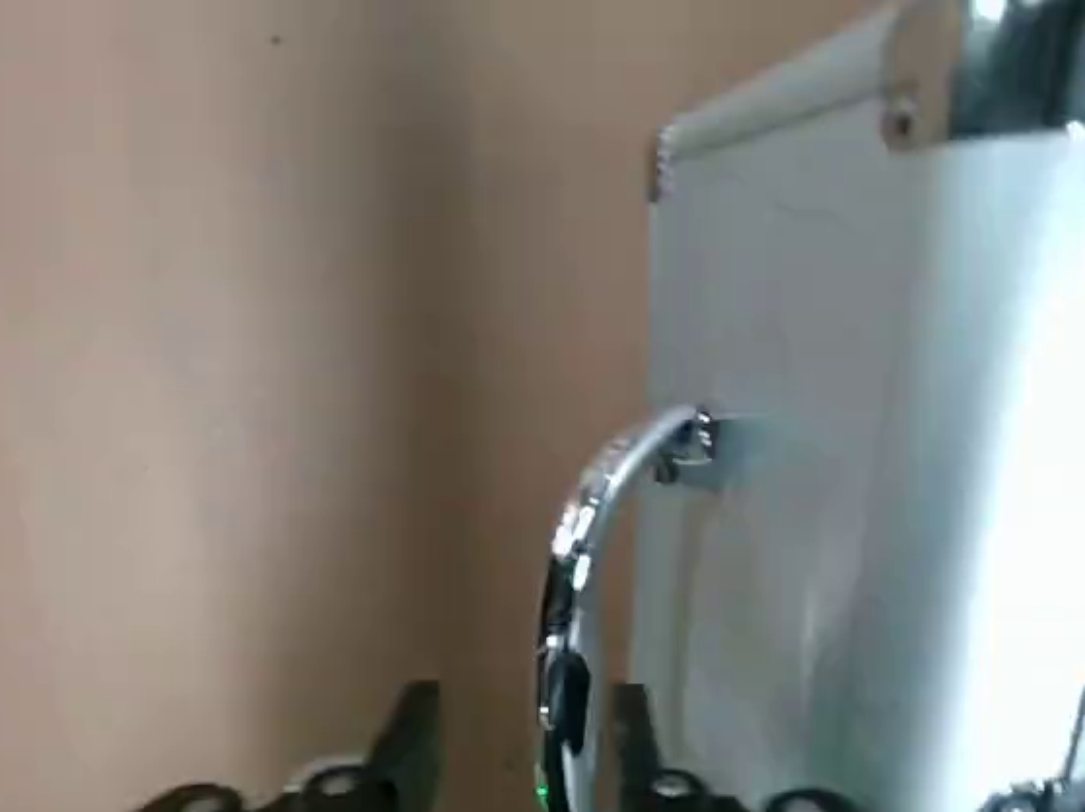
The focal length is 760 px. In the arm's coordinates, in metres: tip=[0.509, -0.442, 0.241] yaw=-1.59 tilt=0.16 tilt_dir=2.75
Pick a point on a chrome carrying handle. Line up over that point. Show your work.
Chrome carrying handle: pixel (673, 445)
Going straight down, the gripper lands at: (543, 646)
Error right in the picture ≈ 0.035 m
Error up in the picture ≈ 0.037 m
Picture right, in the arm's axes = (cos(yaw), sin(yaw)) = (cos(-1.59), sin(-1.59)) = (-0.019, -1.000)
Picture up, in the arm's axes = (-sin(yaw), cos(yaw)) = (1.000, -0.019)
Move = error right * picture right + error up * picture up = 0.035 * (-0.019, -1.000) + 0.037 * (1.000, -0.019) = (0.036, -0.036) m
Target = tip + move = (0.509, -0.442) + (0.036, -0.036) = (0.545, -0.478) m
Length of the move = sqrt(0.036^2 + (-0.036)^2) = 0.051 m
Lined up to begin with (within 0.02 m)? 0.051 >= 0.02, so no
